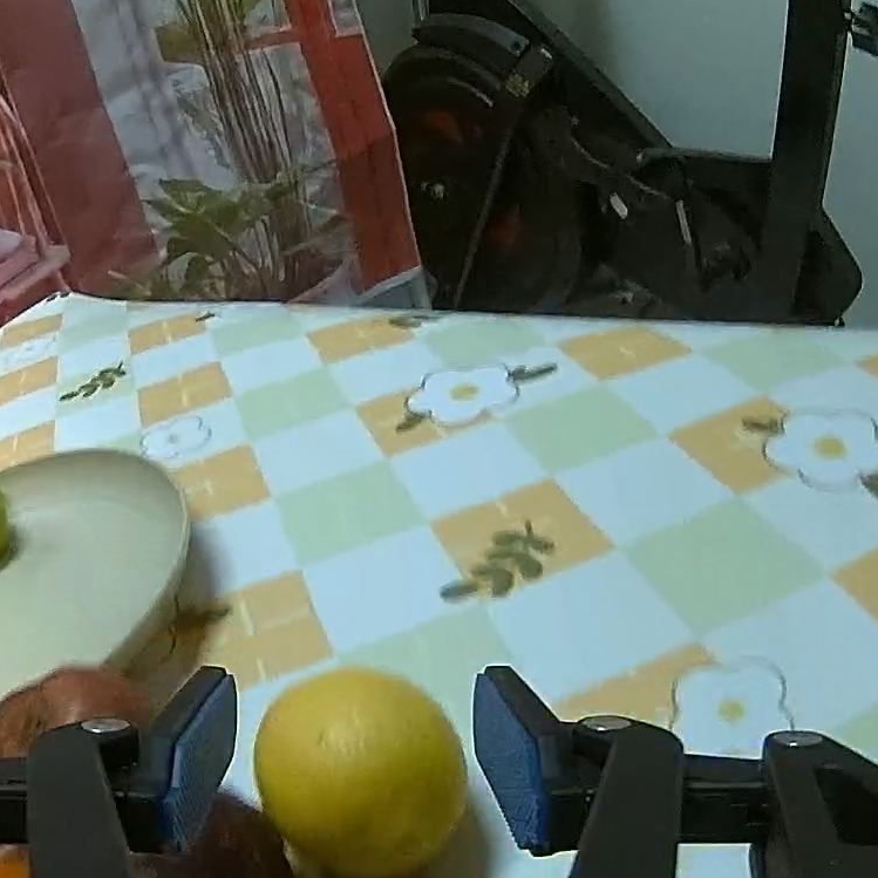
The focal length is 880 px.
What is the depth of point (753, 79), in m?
1.052
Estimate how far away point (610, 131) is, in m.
1.001
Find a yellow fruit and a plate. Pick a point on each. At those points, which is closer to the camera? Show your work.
Yellow fruit: pixel (358, 763), depth ≈ 20.1 cm
Plate: pixel (84, 584), depth ≈ 36.4 cm
Depths: 20.1 < 36.4
Closer: yellow fruit
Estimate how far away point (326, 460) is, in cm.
40.8
